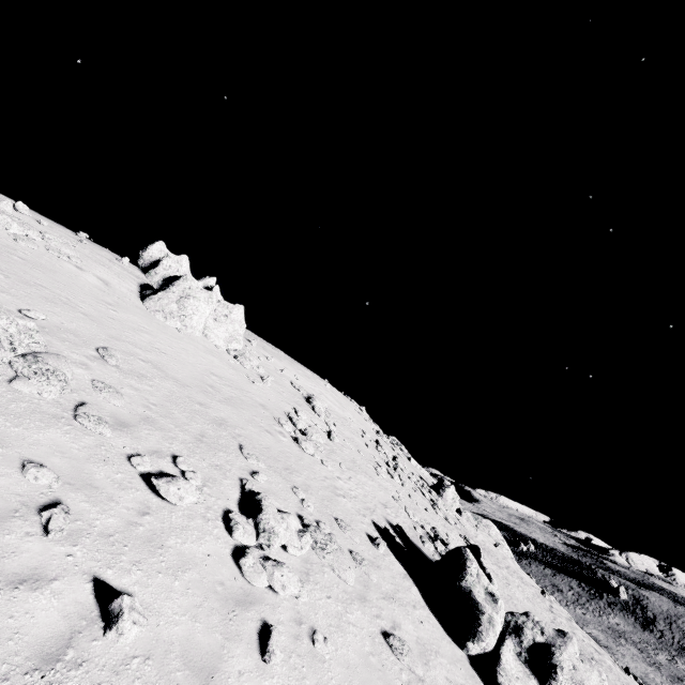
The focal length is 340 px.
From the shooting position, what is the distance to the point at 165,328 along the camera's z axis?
58.4 ft

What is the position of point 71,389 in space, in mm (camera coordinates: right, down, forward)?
(-7167, 1230, 9047)

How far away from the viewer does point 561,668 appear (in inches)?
437

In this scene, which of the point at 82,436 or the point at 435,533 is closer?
the point at 82,436

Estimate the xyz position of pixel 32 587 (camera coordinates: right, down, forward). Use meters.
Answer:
(-4.49, 3.55, 4.96)

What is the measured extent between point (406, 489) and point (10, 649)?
25.1 m

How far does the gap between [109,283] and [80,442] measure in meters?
13.1

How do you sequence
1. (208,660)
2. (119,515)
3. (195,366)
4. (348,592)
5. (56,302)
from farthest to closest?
(195,366) > (56,302) > (348,592) > (119,515) > (208,660)

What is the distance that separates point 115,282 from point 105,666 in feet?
60.2

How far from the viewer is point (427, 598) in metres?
12.7

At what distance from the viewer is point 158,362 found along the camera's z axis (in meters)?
14.0

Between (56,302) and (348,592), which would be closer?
(348,592)

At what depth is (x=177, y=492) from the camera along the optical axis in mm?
8062

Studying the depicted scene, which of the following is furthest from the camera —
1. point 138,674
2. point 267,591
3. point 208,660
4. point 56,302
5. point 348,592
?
point 56,302

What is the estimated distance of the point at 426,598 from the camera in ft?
41.4

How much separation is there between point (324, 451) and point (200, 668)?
44.4ft

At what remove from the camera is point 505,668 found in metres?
10.8

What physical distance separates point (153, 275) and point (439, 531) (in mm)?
25477

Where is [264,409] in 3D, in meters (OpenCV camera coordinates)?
(-4.04, 3.48, 17.81)

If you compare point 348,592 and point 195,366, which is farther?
point 195,366

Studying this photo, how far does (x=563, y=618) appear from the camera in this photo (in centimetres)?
2788

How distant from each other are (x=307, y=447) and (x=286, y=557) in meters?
7.43

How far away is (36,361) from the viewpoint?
8820mm
